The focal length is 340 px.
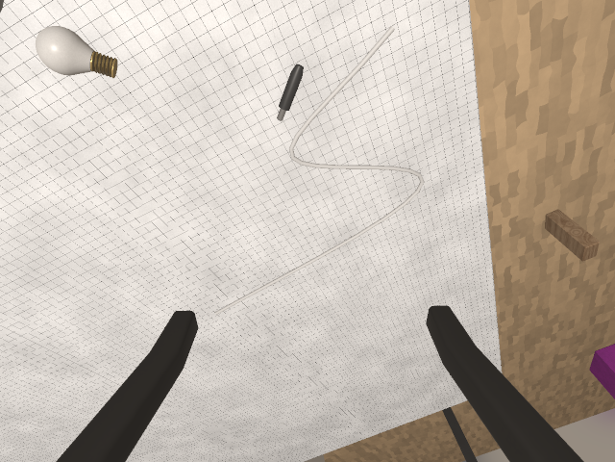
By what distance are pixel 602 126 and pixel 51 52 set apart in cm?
155.4

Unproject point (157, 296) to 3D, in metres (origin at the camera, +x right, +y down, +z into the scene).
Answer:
(-0.180, 0.079, 0.412)

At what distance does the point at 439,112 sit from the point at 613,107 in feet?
4.10

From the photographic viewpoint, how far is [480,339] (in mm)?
632

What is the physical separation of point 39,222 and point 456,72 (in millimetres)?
408

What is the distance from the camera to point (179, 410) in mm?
591

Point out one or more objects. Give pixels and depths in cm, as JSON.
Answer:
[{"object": "bulb", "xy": [71, 53], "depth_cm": 22.4}, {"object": "plug", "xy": [290, 90], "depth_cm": 28.1}]

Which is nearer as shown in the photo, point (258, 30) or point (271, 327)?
point (258, 30)

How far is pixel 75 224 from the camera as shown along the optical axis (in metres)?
0.33

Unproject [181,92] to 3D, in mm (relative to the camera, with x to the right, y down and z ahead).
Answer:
(-101, -110, 275)

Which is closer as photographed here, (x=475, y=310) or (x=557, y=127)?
(x=475, y=310)

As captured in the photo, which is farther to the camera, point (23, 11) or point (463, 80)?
point (463, 80)

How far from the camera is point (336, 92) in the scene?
0.29m

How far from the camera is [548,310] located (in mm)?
1937

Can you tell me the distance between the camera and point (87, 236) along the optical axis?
13.46 inches

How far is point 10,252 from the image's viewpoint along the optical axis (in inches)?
13.28

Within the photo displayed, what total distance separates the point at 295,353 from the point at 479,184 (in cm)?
36.3

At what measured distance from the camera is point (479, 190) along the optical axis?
400mm
